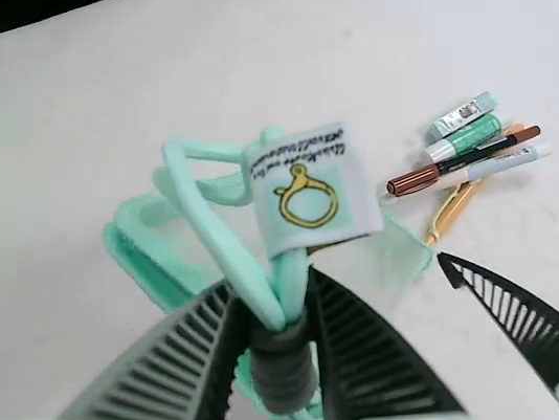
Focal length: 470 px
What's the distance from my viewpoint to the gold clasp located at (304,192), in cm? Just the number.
11.6

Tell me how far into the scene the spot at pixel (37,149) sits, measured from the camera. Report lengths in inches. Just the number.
13.7

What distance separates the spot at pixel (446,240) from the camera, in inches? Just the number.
14.1

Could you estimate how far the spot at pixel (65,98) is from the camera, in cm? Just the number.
35.7

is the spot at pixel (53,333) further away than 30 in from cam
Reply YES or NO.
NO

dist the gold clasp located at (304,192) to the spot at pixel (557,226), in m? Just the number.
0.319

